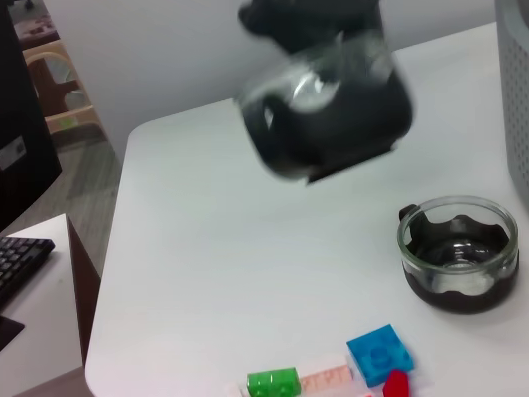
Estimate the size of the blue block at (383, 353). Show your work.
True size ≈ 3.1 cm
Opposite edges: (357, 366), (402, 345)
Size in the image = √((402 - 357)² + (366 - 345)²) = 50 px
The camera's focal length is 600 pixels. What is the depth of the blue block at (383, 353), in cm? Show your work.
Distance from the camera = focal length · true size / size in the image = 600 · 3.1 / 50 = 37.2 cm
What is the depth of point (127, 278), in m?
0.520
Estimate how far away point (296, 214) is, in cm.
53.1
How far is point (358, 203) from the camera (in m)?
0.521
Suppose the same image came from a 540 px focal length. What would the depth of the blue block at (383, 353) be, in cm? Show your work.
Distance from the camera = focal length · true size / size in the image = 540 · 3.1 / 50 = 33.5 cm
